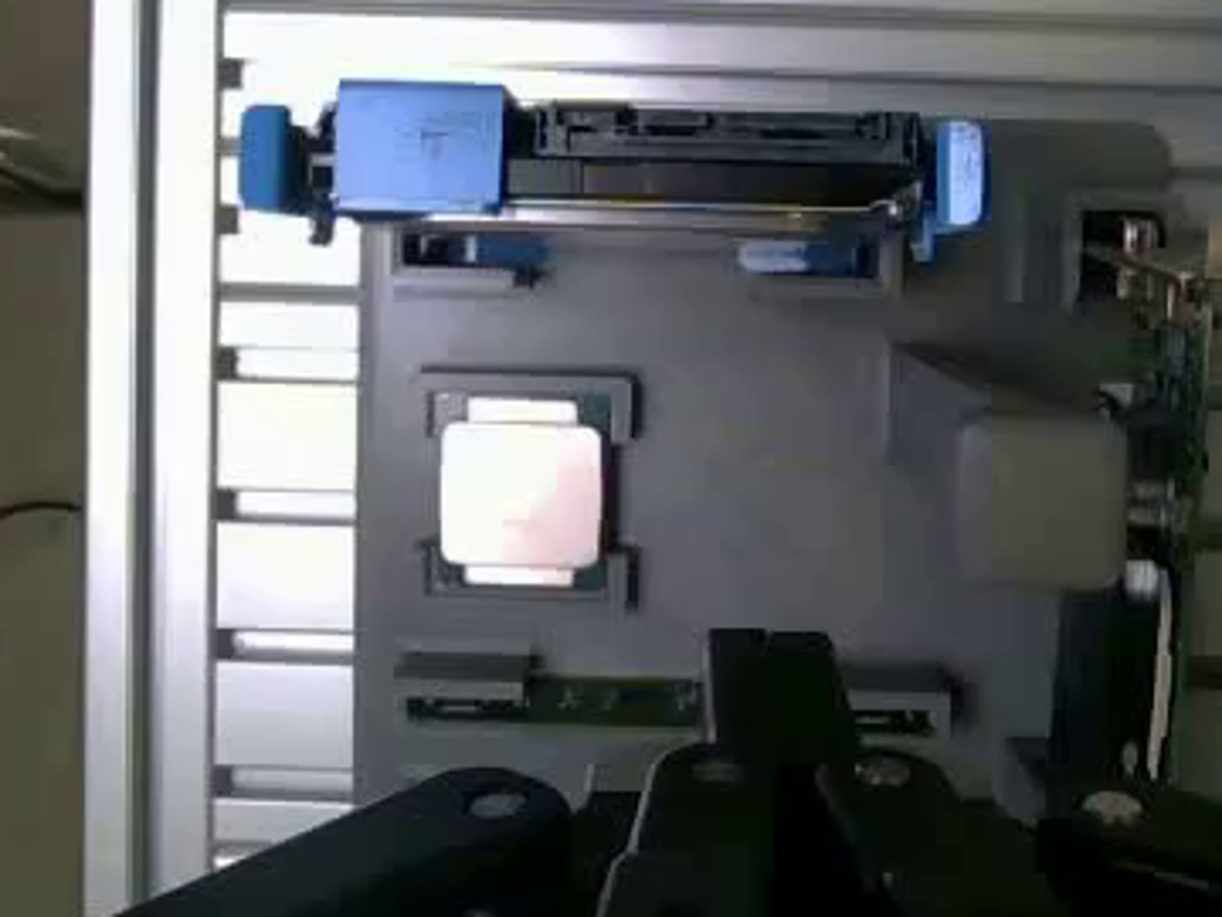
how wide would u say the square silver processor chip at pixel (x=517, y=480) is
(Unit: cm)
4.3
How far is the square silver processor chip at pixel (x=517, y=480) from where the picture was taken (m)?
0.349
